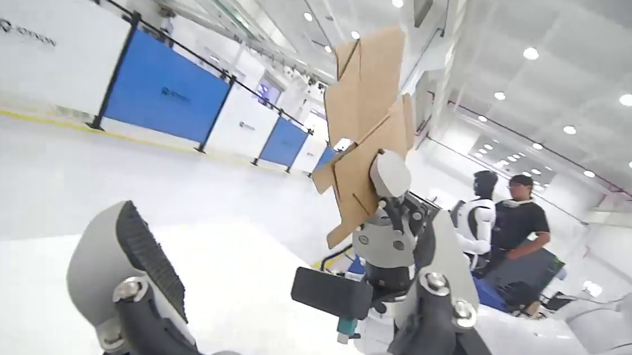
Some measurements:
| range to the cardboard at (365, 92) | 0.200 meters. |
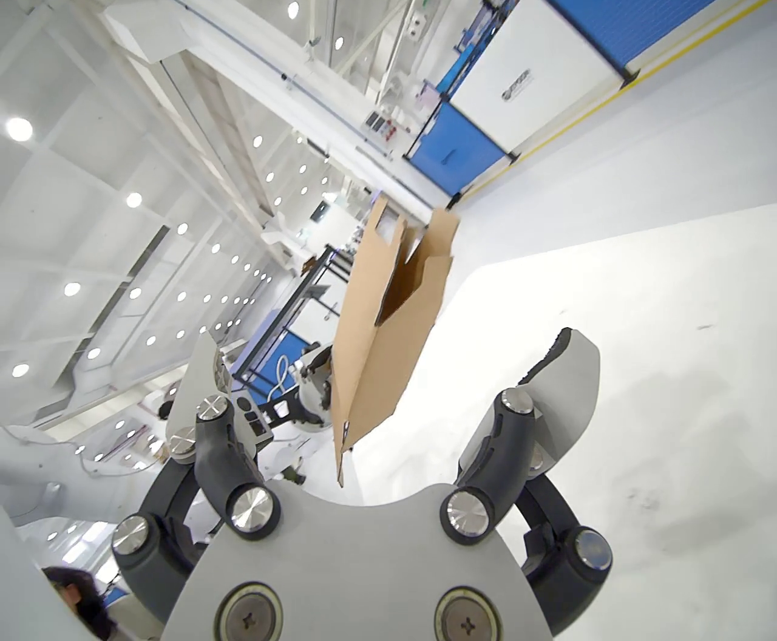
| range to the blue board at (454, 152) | 3.432 meters. |
